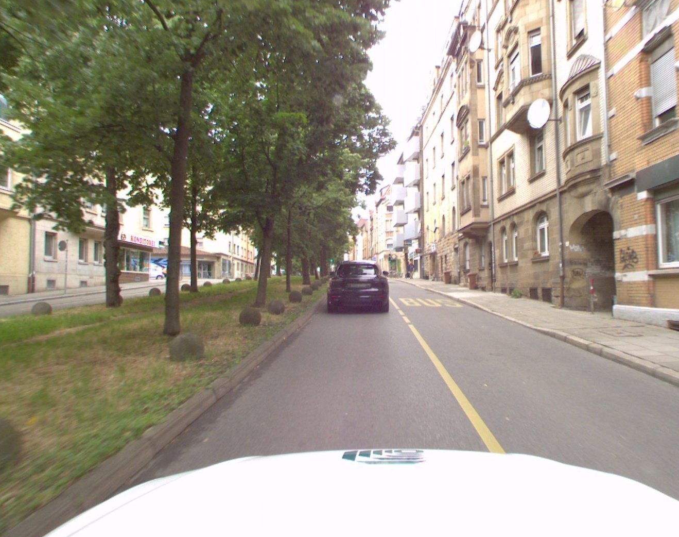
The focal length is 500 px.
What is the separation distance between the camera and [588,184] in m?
14.0

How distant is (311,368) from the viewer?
24.5ft

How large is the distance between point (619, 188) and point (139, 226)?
126 ft

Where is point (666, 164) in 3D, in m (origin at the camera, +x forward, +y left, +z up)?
(10.35, -7.19, 2.26)

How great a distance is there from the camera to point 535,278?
18840 millimetres

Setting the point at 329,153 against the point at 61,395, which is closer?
the point at 61,395

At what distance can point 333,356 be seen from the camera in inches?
332

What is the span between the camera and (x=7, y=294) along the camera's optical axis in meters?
27.1

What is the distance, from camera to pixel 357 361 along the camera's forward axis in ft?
25.9

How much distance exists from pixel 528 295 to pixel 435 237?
2504 centimetres

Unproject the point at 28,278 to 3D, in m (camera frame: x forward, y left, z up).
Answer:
(28.49, 16.70, -0.49)

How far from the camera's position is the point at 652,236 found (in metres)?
11.2

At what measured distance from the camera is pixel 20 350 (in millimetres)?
8370

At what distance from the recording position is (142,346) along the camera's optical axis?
328 inches

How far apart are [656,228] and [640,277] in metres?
1.21

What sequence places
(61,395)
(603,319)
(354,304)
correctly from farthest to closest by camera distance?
1. (354,304)
2. (603,319)
3. (61,395)

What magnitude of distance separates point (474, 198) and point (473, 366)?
19.4m

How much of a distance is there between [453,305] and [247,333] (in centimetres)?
1065

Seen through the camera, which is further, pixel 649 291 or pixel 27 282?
pixel 27 282

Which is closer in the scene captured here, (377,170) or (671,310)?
(671,310)

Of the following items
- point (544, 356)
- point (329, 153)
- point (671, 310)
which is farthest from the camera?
point (329, 153)

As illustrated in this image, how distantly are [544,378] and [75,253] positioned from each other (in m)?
33.3

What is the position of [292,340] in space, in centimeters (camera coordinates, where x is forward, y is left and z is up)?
(1020, 90, -143)
